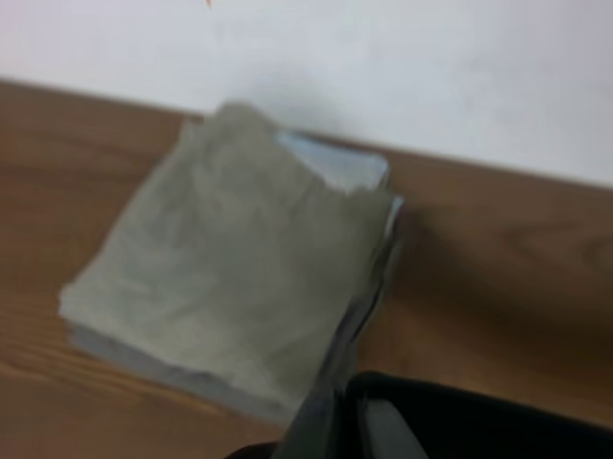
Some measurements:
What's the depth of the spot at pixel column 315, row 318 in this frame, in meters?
Estimated at 0.421 m.

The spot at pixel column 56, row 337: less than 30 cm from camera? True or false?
False.

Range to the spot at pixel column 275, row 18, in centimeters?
49.4 cm, roughly.

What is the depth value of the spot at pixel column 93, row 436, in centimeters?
Depth: 42.7 cm.

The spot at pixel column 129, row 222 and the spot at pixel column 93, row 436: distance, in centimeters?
19.2 cm

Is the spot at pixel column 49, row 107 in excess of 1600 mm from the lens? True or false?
False.

